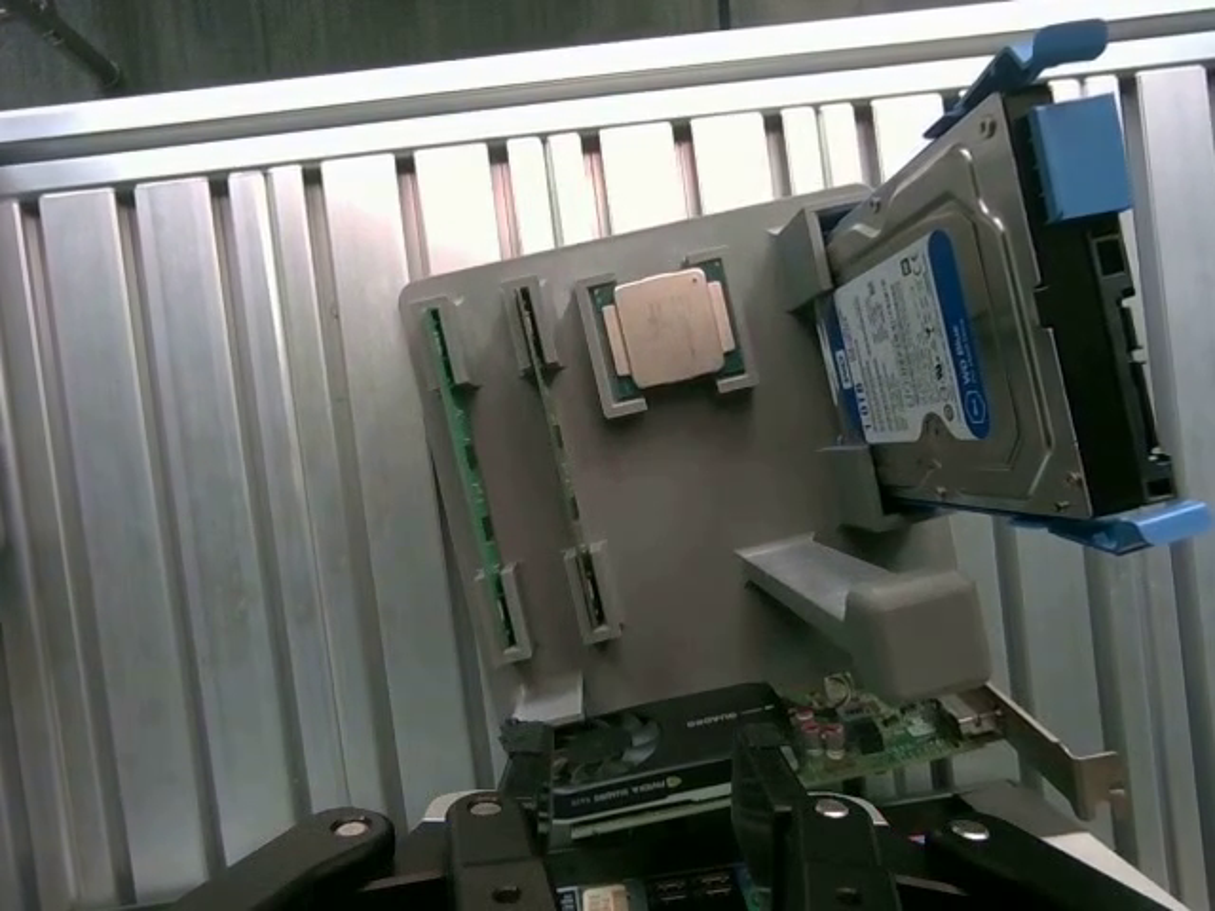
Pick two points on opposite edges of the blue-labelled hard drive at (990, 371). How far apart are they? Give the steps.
Physical size ≈ 10.1 cm
Edge pixels: (953, 126), (1012, 510)
Apparent size = sqrt((1012 - 953)^2 + (510 - 126)^2) = 389 px
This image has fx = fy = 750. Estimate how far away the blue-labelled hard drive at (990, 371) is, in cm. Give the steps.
Distance = focal length * physical size / apparent size = 750 * 10.1 / 389 = 19.5 cm
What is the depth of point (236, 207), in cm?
31.3
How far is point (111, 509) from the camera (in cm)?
30.9
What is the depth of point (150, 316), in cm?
31.2
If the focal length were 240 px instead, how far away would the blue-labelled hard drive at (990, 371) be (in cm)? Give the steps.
Distance = focal length * physical size / apparent size = 240 * 10.1 / 389 = 6.2 cm
